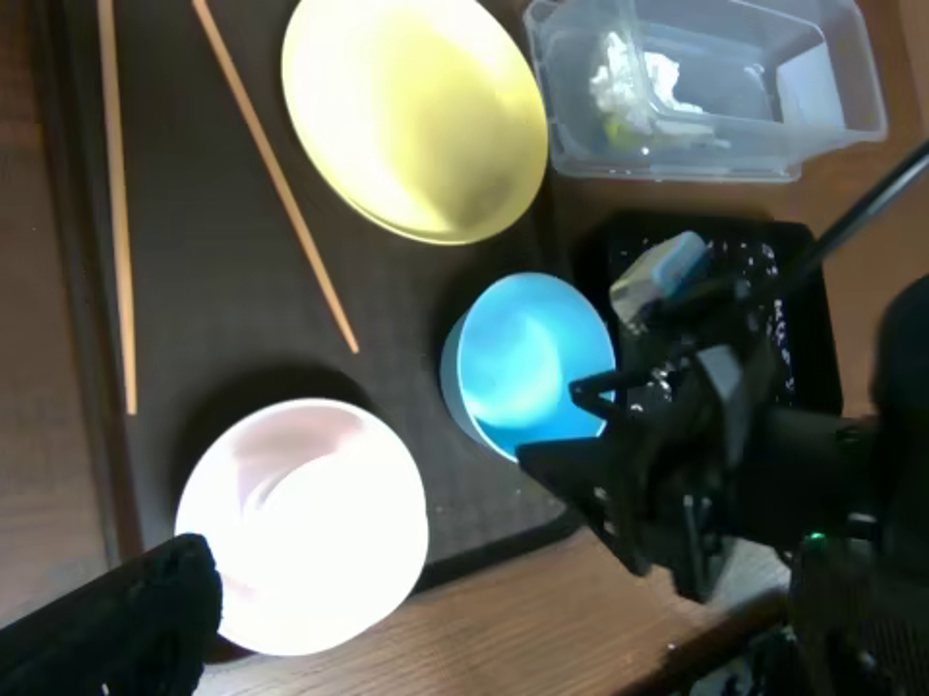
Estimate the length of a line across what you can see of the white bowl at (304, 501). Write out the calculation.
Physical span ≈ 12.2 cm
Edges: (259, 413), (355, 635)
Span in pixels = sqrt((355 - 259)^2 + (635 - 413)^2) = 242 px
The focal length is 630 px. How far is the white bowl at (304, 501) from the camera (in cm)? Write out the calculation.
Depth = focal length * physical span / span in pixels = 630 * 12.2 / 242 = 31.8 cm
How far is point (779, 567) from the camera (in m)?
0.558
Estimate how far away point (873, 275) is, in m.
0.717
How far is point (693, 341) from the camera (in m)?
0.219
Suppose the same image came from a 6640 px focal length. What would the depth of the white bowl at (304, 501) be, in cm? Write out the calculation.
Depth = focal length * physical span / span in pixels = 6640 * 12.2 / 242 = 334.7 cm
